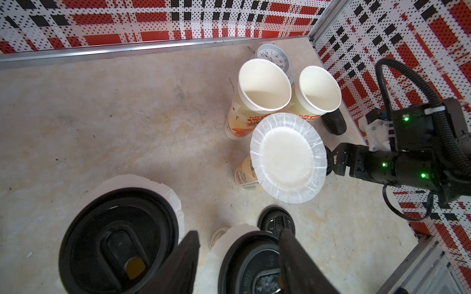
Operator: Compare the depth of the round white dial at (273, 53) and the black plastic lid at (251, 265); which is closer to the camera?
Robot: the black plastic lid
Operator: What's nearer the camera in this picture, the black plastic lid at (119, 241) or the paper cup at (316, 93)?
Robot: the black plastic lid
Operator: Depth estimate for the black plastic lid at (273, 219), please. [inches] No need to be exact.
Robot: about 14 inches
